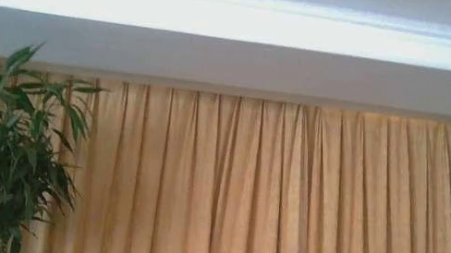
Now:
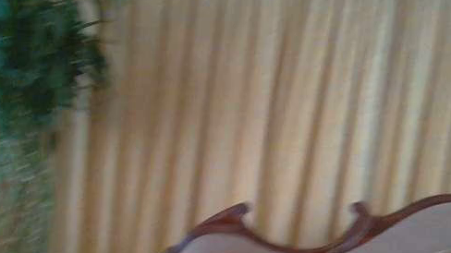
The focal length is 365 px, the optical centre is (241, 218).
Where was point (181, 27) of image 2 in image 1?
[134, 149]
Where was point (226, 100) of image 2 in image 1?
[174, 207]
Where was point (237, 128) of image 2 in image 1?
[184, 230]
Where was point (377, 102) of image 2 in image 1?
[300, 204]
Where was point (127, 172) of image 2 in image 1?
out of view
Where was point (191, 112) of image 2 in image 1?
[143, 218]
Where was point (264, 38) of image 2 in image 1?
[204, 156]
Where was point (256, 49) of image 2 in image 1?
[197, 165]
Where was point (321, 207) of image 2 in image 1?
out of view
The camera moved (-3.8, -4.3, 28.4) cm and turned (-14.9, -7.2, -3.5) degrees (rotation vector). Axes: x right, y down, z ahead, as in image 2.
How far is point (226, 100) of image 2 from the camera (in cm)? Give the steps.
In image 1: (174, 207)
Lens distortion: small
Without the rotation = (174, 207) rotated by (14.9, 7.2, 3.5) degrees = (223, 107)
Shift in y = 107 - 100 = 7 px, too small to triangulate
Estimated depth ≈ 220.8 cm
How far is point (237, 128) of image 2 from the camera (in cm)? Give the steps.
In image 1: (184, 230)
Lens distortion: small
Without the rotation = (184, 230) rotated by (14.9, 7.2, 3.5) degrees = (232, 132)
Shift in x = 232 - 237 = -5 px, too small to triangulate
Estimated depth ≈ 223.2 cm
